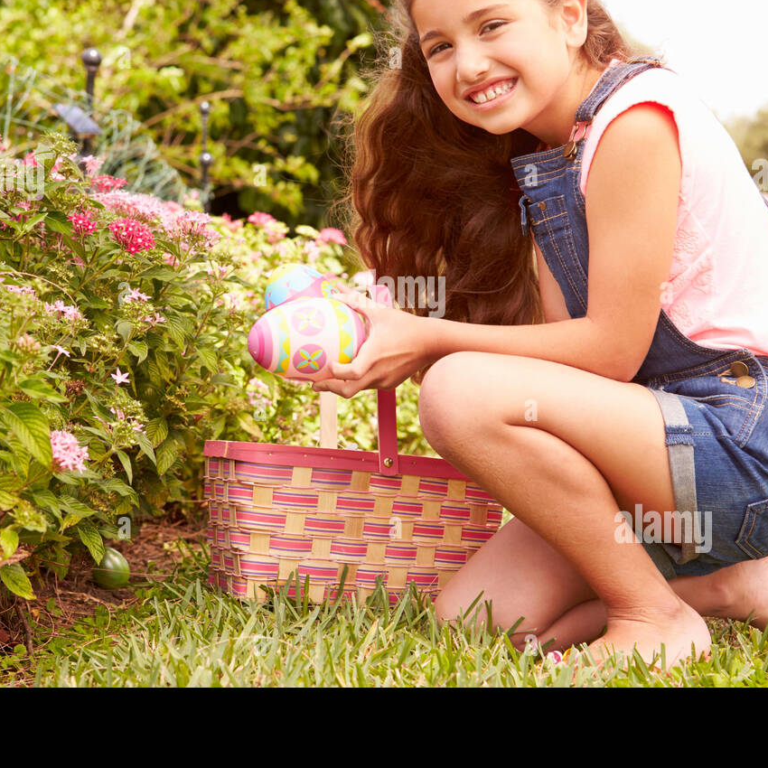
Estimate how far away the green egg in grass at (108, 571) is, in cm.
224.0
